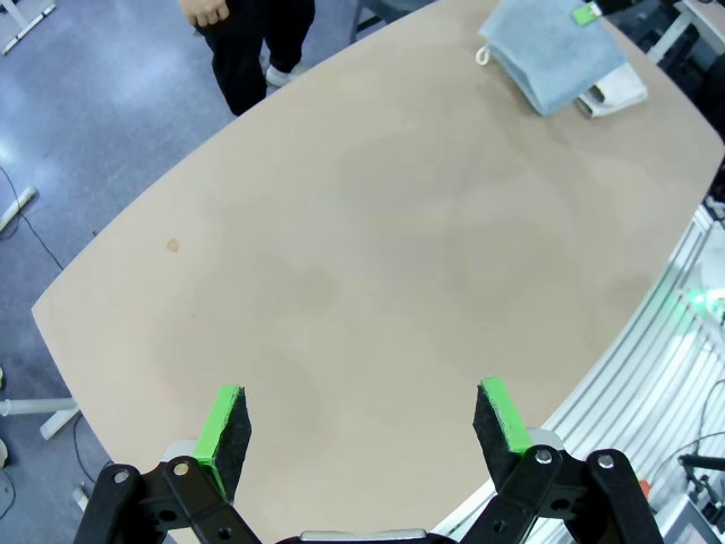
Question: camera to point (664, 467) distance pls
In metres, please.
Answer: approximately 0.58 metres

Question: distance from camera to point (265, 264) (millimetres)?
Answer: approximately 510 millimetres

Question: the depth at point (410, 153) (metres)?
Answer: approximately 0.55 metres

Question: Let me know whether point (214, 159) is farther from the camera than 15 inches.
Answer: yes

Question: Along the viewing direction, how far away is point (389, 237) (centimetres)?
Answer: approximately 52 centimetres

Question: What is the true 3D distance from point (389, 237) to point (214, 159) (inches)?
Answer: approximately 11 inches

